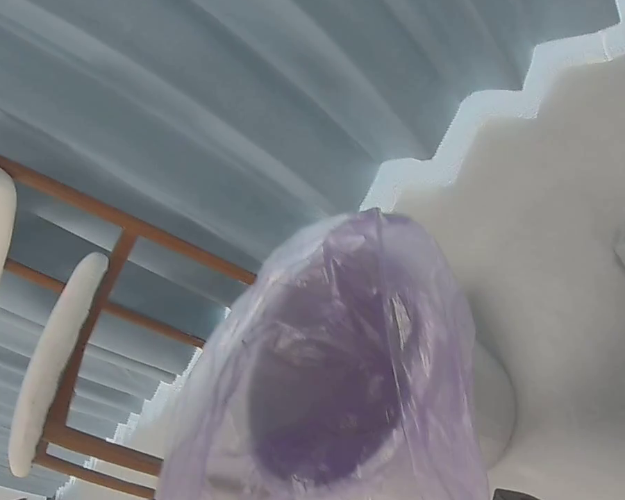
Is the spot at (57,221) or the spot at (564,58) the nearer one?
The spot at (564,58).
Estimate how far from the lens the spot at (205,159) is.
0.707 m.
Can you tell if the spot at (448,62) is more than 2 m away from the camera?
No.
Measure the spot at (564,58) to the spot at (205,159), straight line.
0.709 m.
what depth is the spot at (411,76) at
0.608 m.
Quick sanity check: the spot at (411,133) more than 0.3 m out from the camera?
Yes.
